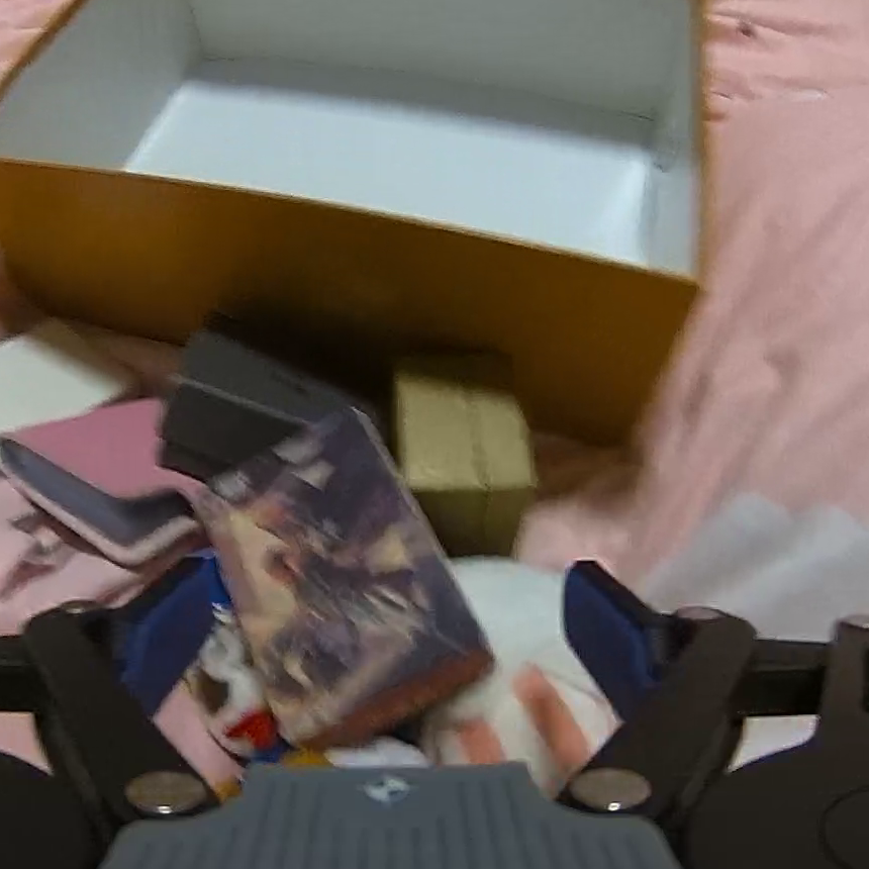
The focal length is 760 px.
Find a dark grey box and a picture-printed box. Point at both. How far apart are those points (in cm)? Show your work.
Dark grey box: pixel (232, 410), depth ≈ 25.5 cm
Picture-printed box: pixel (344, 572), depth ≈ 21.1 cm
Gap in the image plane ≈ 6.0 cm
Depth gap = 25.5 - 21.1 = 4.4 cm
Distance = √(gap in the image plane² + depth gap²) = √(6.0² + 4.4²) = 7.4 cm
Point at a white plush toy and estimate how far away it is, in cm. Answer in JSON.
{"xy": [505, 683], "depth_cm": 20.1}
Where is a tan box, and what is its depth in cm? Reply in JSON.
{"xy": [470, 461], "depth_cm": 24.8}
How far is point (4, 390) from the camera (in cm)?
30.6
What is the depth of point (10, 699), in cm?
7.5
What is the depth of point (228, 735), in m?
0.221
